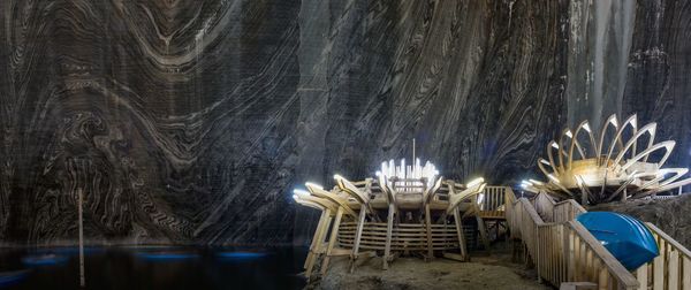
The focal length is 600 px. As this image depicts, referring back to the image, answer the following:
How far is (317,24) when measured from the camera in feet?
69.2

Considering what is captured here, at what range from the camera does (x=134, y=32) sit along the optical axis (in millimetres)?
20766

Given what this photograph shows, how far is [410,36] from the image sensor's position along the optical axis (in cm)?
2122

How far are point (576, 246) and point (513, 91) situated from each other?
15651mm

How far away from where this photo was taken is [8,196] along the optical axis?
2031cm

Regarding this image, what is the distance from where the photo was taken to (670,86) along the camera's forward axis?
19.6 metres

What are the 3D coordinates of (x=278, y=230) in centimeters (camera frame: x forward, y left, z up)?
(2078, 232, -295)

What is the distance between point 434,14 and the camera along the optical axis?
21.3 metres

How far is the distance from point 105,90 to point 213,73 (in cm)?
376

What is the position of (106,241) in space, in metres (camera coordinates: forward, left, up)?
(20.67, 8.19, -3.29)

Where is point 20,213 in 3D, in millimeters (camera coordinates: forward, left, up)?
(20359, 10977, -2312)

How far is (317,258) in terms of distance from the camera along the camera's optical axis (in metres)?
14.2

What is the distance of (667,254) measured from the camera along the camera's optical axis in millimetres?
6250

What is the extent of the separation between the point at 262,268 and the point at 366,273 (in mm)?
6464

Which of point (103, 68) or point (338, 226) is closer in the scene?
point (338, 226)

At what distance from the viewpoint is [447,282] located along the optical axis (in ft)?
30.9

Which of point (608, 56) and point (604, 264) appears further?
point (608, 56)

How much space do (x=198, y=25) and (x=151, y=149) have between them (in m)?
4.55

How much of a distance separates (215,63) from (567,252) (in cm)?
1645

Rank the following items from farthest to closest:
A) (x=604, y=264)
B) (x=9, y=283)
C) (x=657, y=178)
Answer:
1. (x=9, y=283)
2. (x=657, y=178)
3. (x=604, y=264)

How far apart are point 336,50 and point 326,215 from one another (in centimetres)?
896

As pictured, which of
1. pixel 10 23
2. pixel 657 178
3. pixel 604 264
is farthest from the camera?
pixel 10 23

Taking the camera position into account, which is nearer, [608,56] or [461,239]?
[461,239]
